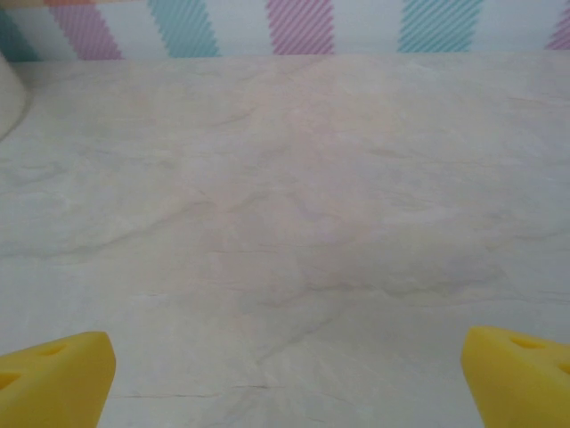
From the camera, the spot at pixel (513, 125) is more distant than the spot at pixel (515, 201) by 5.1 cm.
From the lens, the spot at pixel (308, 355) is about 25.7 cm away.
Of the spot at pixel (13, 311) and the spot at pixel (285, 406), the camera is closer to the spot at pixel (285, 406).
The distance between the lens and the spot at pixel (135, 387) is 26.2 cm.
